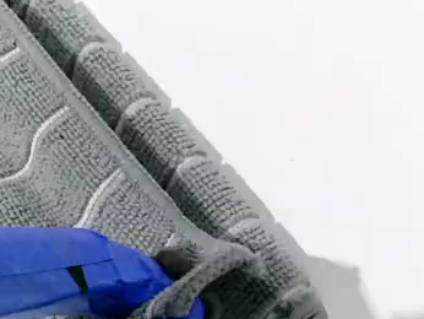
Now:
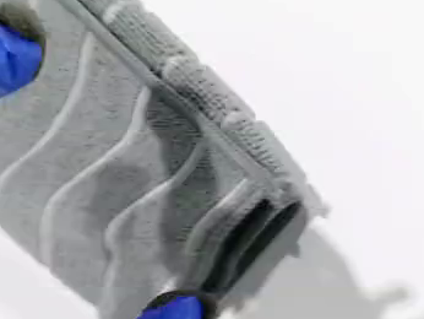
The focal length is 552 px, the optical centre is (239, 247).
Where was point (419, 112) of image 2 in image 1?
out of view
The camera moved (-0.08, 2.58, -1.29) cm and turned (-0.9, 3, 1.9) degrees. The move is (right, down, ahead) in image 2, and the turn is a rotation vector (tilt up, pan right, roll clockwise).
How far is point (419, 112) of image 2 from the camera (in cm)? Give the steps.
Match in image 1: out of view, so can't triangulate
Depth by eye ≈ 16.4 cm
